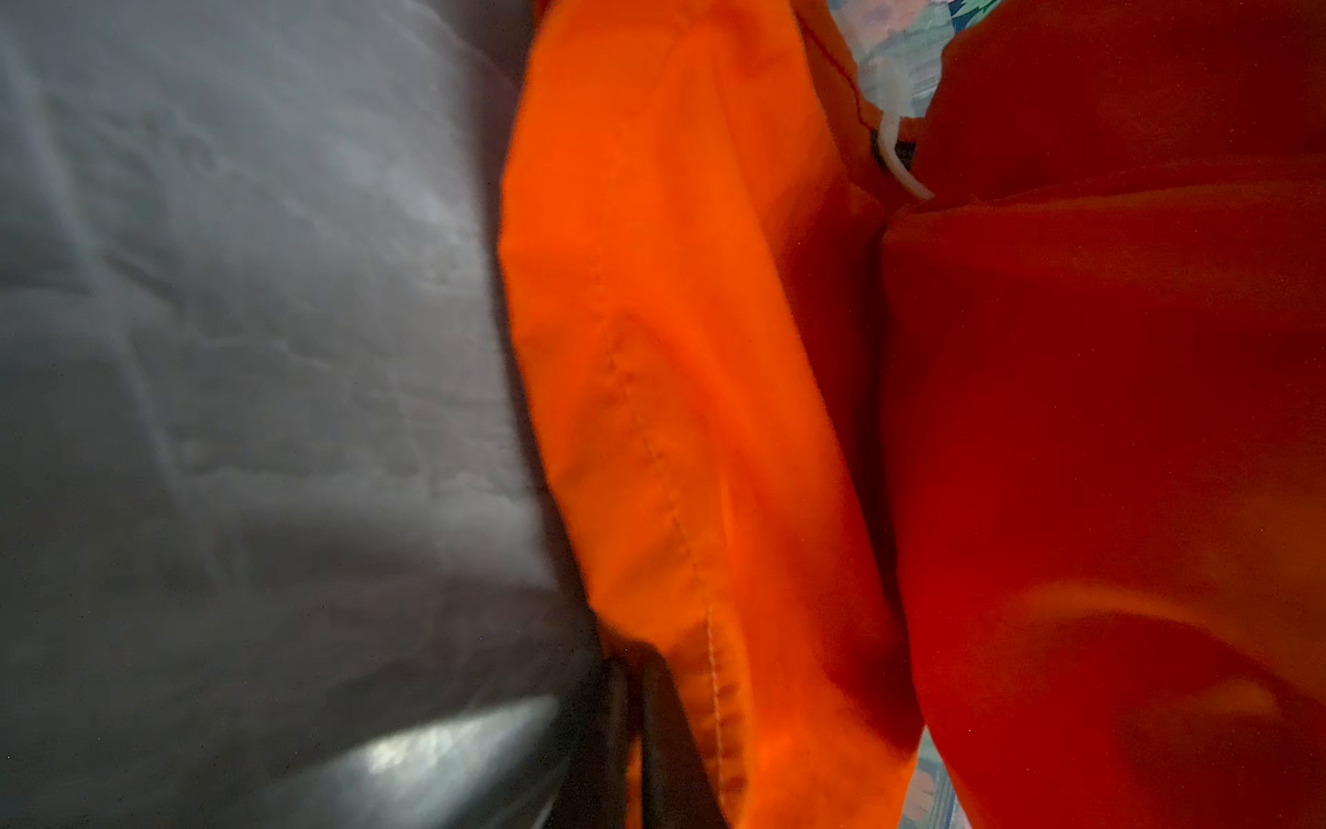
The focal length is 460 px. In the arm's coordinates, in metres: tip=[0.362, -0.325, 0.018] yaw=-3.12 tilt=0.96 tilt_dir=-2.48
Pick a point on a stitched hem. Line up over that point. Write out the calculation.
Stitched hem: pixel (684, 538)
Going straight down, the gripper lands at: (633, 687)
Gap right in the image ≈ -0.001 m
Gap up in the image ≈ 0.029 m
Image right, in the arm's axes = (cos(yaw), sin(yaw)) = (cos(-3.12), sin(-3.12)) = (-1.000, -0.022)
Image up, in the arm's axes = (-sin(yaw), cos(yaw)) = (0.022, -1.000)
Move = gap right · image right + gap up · image up = -0.001 · (-1.000, -0.022) + 0.029 · (0.022, -1.000) = (0.002, -0.029) m
Goal = tip + move = (0.362, -0.325) + (0.002, -0.029) = (0.364, -0.354) m
Distance to move = √(0.002² + (-0.029)²) = 0.029 m
Lined up before moving (within 0.02 m)? 0.029 ≥ 0.02, so no
